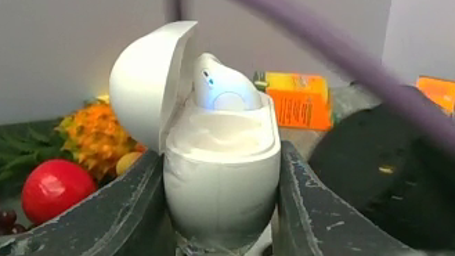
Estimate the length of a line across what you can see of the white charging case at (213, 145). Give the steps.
Actual span ≈ 4.7 cm
Edge pixels: (153, 31), (259, 233)
Span in the image = √((259 - 153)² + (233 - 31)²) = 228 px
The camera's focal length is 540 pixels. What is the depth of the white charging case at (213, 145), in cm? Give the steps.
Distance = focal length · actual span / span in the image = 540 · 4.7 / 228 = 11.1 cm
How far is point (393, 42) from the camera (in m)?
1.089
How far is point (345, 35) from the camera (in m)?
1.051
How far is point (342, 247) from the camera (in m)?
0.077
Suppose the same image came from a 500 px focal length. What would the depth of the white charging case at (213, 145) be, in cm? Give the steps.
Distance = focal length · actual span / span in the image = 500 · 4.7 / 228 = 10.3 cm
